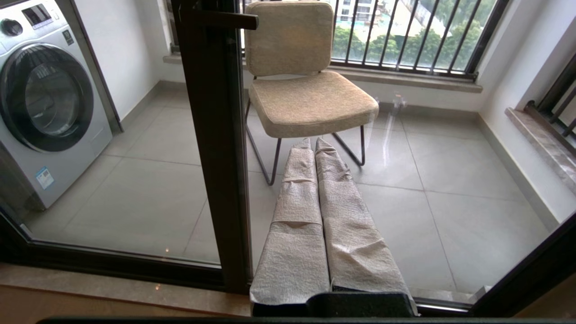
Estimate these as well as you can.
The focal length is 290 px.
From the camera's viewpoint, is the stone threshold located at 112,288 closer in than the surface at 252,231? yes
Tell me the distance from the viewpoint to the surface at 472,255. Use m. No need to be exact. 1.36
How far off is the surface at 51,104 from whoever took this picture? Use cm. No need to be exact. 132
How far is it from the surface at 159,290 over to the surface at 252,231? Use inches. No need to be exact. 18
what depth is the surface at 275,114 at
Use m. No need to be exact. 1.42
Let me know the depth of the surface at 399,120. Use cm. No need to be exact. 211
